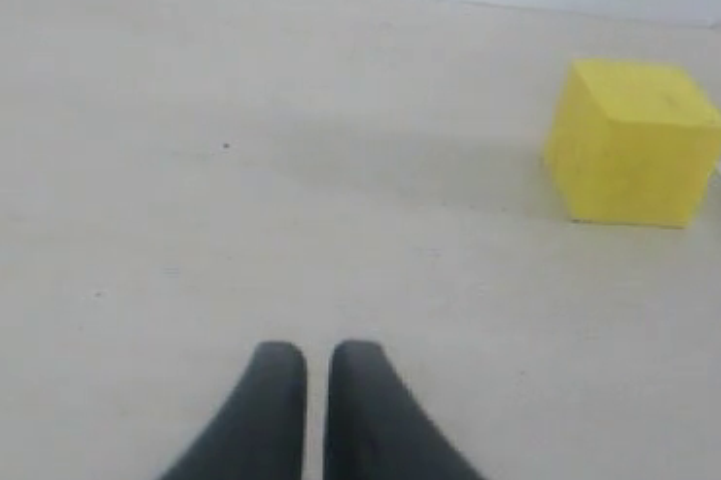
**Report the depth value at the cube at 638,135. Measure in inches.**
17.7 inches

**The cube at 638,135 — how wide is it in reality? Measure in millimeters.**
86 millimeters

